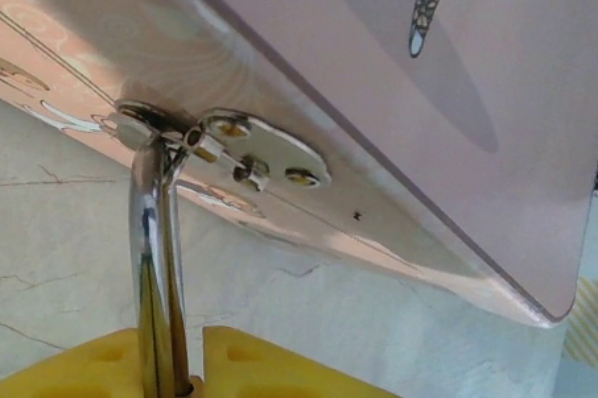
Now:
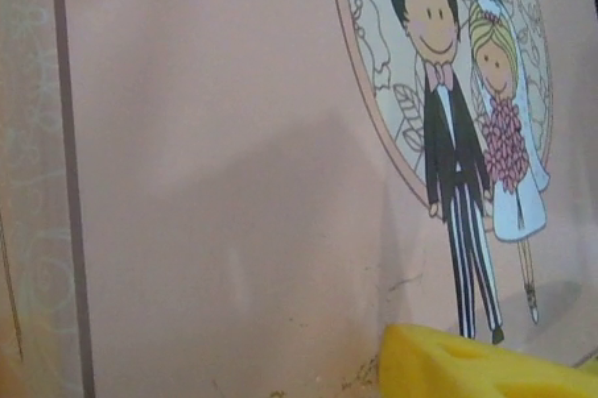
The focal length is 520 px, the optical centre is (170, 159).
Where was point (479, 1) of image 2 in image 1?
out of view
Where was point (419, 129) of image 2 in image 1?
out of view
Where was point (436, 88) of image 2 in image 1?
out of view
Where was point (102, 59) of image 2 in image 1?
out of view
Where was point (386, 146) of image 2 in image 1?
out of view
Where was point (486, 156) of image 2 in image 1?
out of view
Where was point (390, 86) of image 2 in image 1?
out of view
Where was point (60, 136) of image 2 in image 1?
out of view
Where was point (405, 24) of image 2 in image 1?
out of view
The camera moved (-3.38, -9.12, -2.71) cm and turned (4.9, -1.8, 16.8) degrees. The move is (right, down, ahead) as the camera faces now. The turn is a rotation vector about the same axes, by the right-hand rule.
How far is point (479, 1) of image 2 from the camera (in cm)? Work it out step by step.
In image 1: out of view, so can't triangulate
Estimated depth ≈ 13.8 cm
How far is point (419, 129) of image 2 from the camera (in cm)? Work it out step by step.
In image 1: out of view, so can't triangulate
Estimated depth ≈ 10.9 cm
